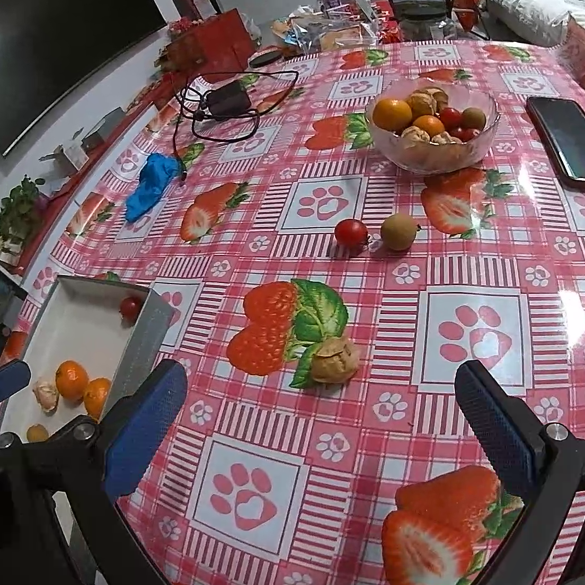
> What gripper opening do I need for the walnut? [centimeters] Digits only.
2.7
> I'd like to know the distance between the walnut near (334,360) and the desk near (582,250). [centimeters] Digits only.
20.1
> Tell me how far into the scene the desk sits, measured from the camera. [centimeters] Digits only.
18.8
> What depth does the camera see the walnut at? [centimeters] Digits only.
17.7
